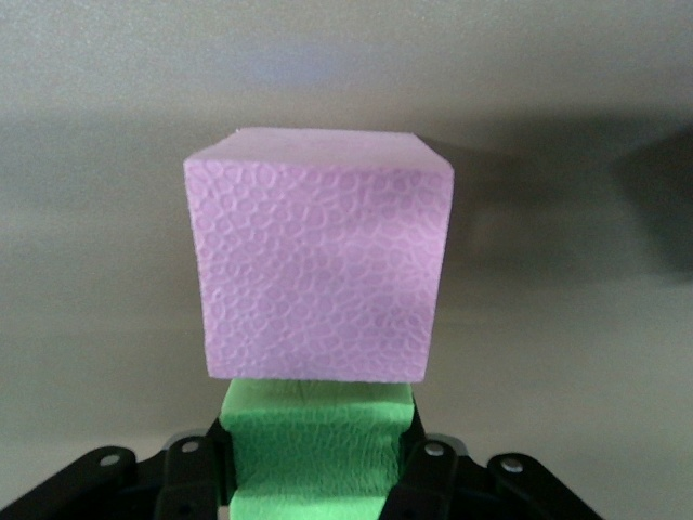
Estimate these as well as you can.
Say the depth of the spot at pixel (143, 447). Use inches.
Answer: Close to 8.1 inches.
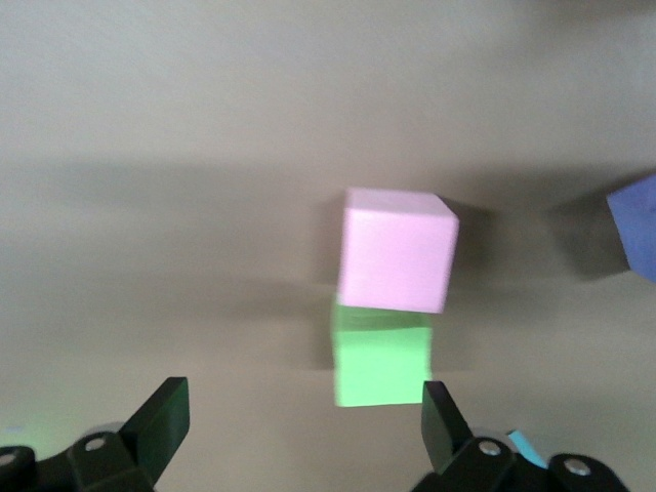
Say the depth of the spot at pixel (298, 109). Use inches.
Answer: Close to 10.0 inches.
